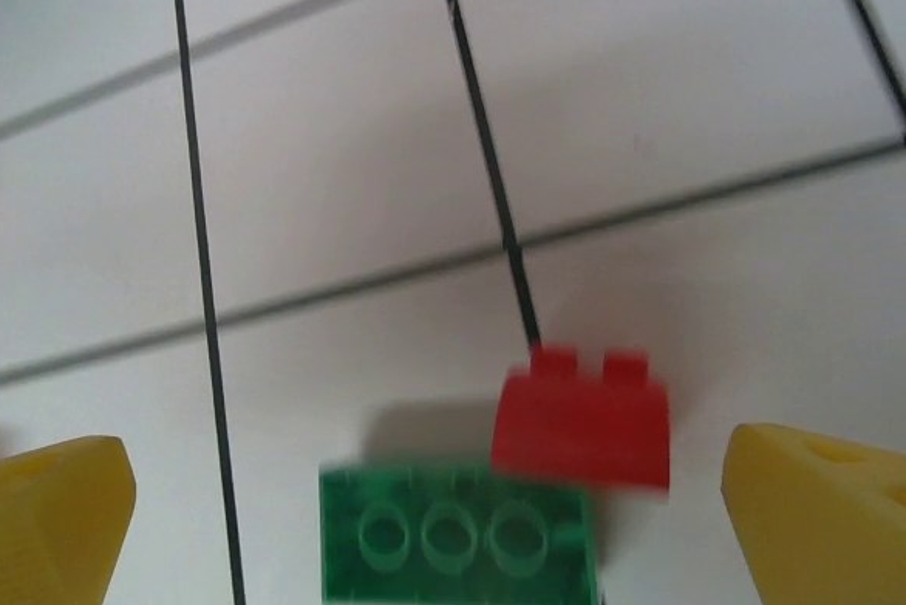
Which has less clearance from the photo's top edge, the red brick at pixel (582, 421) or the green brick at pixel (456, 540)?
(1) the red brick
(2) the green brick
(1) the red brick
Going from the top of the image toward the bottom, which do you get to later: the green brick at pixel (456, 540) or the red brick at pixel (582, 421)?
(1) the green brick
(2) the red brick
(1) the green brick
